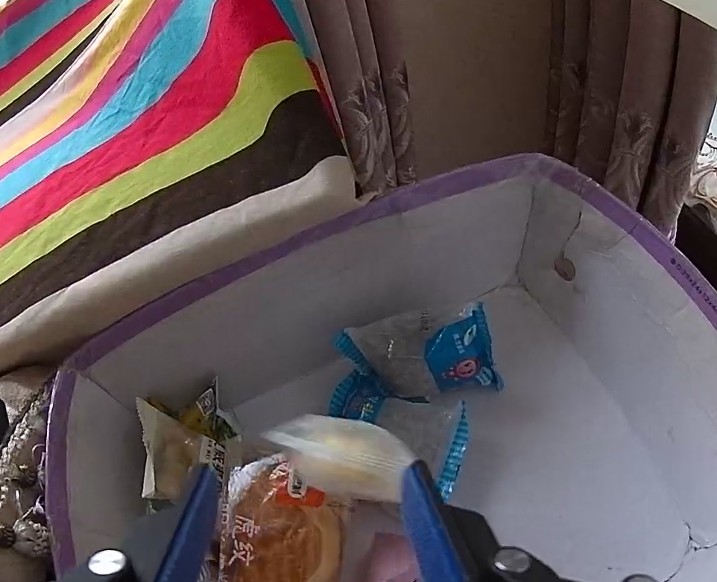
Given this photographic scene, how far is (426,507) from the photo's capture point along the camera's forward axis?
0.293ft

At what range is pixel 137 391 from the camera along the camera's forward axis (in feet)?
0.79

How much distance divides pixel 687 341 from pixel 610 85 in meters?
0.55

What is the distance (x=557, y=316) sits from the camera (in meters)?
0.30

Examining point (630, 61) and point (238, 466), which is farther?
point (630, 61)

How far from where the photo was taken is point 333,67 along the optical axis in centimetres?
56.5

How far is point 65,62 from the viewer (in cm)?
42.8

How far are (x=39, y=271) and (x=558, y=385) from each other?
1.074 ft

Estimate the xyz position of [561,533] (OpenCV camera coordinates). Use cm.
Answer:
(12.1, 13.3, 21.8)

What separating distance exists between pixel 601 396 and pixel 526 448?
0.07 meters

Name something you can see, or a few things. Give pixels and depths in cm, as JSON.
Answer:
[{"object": "orange cake packet", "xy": [284, 557], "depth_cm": 18.7}, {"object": "blurred yellow cake packet", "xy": [336, 449], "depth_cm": 20.6}]

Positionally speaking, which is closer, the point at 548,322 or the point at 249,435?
the point at 249,435

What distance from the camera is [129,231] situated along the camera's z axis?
22.0 cm

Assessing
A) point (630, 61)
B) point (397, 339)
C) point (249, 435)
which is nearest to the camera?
point (397, 339)

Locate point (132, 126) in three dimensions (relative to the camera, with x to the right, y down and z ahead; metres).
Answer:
(-0.161, -0.128, 0.296)

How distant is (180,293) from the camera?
0.715ft

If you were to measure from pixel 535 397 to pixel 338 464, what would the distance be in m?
0.14

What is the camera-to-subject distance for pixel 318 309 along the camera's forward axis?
0.27m
